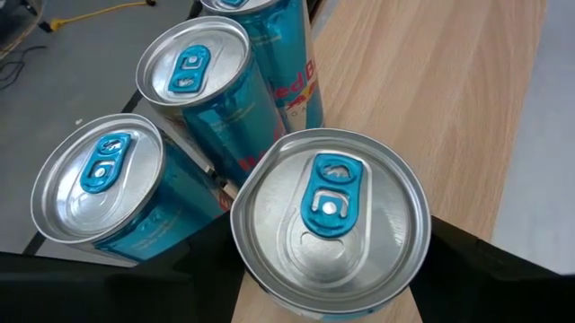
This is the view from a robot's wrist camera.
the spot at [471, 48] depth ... 26.5 cm
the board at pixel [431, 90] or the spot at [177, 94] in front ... the spot at [177, 94]
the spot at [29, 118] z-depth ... 179.3 cm
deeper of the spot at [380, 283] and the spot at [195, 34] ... the spot at [195, 34]
